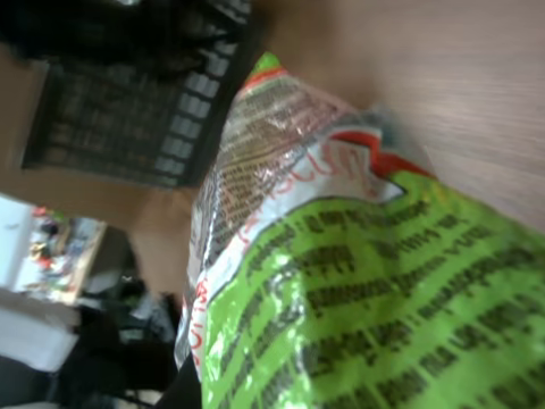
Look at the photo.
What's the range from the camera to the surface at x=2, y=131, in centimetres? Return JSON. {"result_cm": 72.8}
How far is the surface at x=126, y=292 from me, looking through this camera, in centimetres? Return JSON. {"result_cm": 248.3}
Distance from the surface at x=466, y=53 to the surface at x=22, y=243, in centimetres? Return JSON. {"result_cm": 264.9}
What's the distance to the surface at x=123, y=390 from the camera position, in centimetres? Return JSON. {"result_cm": 39.3}
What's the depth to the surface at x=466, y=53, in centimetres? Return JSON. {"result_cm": 28.9}
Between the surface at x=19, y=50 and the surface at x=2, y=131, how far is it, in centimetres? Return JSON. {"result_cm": 53.9}
